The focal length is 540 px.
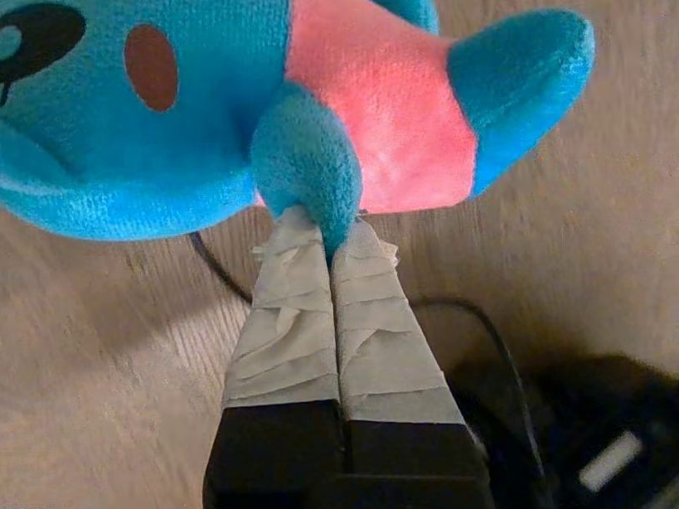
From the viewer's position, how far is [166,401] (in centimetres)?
51.8

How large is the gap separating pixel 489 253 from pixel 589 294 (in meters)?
0.230

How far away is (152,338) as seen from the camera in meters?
0.484

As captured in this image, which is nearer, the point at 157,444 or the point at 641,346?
the point at 157,444

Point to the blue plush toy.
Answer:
[201,82]

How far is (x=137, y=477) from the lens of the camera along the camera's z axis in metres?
0.533

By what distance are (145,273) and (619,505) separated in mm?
507

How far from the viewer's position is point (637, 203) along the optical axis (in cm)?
79.6

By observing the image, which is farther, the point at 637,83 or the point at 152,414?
the point at 637,83

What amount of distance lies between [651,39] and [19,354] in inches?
30.48

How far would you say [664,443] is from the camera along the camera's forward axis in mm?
577

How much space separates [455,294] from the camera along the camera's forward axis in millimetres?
671

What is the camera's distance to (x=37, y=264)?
0.407 m

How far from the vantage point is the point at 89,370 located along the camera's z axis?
46.4cm

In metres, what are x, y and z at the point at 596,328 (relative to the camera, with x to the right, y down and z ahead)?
(0.380, 0.111, 0.858)

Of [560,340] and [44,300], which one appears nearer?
[44,300]

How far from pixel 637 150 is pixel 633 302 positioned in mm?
256

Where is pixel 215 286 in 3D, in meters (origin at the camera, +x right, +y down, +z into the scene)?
(-0.119, 0.030, 0.499)
